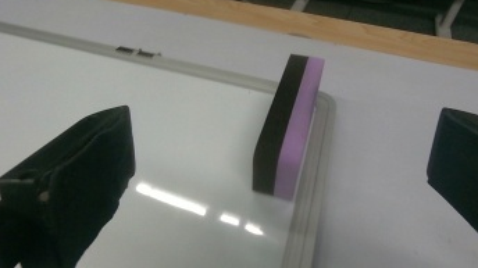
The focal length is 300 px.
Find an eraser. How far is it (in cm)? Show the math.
Pixel: (288, 125)
Edges: (266, 120), (307, 130)
Apparent span = √((307 − 266)² + (130 − 120)²) = 42 px
Physical span ≈ 2.7 cm
Distance = focal length × physical span / apparent span = 300 × 2.7 / 42 = 19.3 cm
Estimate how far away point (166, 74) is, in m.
0.301
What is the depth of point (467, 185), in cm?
7.8
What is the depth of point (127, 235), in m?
0.192
